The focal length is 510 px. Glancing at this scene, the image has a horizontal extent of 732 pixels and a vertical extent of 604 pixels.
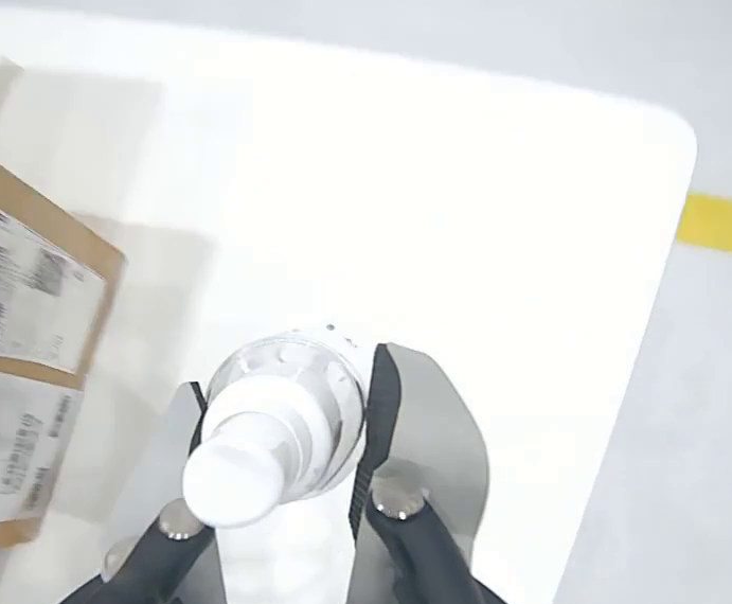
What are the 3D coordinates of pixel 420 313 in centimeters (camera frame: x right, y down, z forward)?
(3.4, 1.2, 35.1)

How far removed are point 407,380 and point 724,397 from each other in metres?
0.939

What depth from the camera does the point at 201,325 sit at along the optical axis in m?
0.366

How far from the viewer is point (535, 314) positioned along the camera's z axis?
34.5 cm

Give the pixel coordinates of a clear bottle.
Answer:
(299, 387)

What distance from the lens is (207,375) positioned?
0.355m

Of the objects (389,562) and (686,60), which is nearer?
(389,562)

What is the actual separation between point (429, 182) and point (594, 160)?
0.110 metres

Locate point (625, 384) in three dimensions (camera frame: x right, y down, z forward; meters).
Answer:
(0.159, 0.054, 0.329)

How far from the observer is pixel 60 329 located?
0.333 m

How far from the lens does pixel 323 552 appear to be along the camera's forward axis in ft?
1.035

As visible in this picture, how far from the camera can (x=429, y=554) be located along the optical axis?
7.5 cm

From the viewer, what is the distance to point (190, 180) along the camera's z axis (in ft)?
1.307

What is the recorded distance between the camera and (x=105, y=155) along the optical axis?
0.415m

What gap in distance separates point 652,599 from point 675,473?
0.195 metres

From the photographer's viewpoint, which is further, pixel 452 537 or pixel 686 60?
pixel 686 60

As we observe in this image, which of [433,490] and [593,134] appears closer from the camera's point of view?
[433,490]

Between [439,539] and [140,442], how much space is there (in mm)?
329
